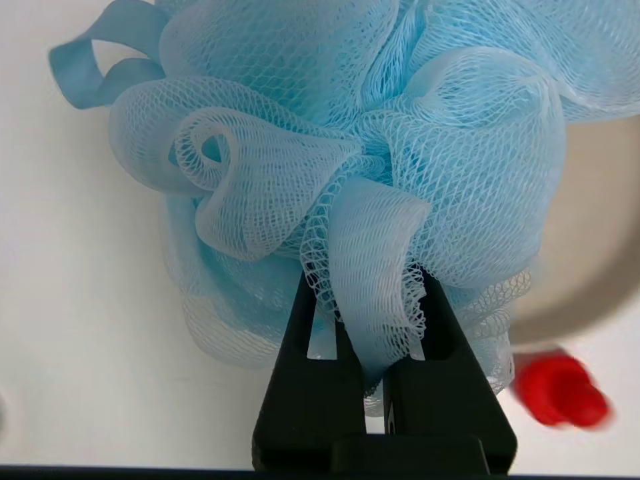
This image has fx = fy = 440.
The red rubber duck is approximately 5 centimeters in width.
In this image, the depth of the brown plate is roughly 29 centimeters.
